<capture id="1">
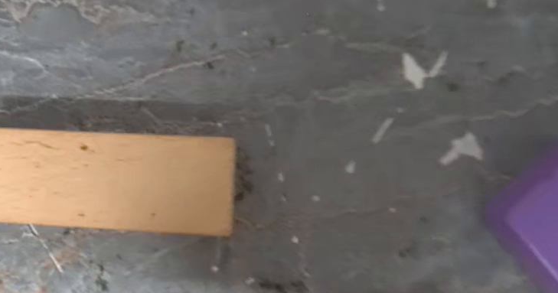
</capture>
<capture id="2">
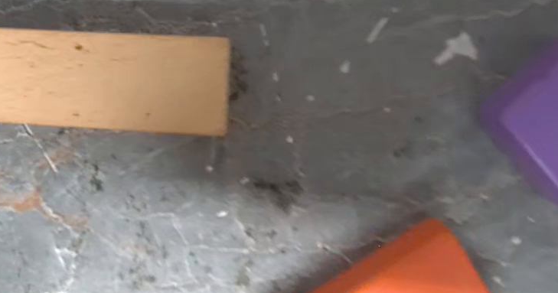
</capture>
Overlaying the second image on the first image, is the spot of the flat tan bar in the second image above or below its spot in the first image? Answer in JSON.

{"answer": "above"}

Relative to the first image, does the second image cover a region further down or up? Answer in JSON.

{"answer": "down"}

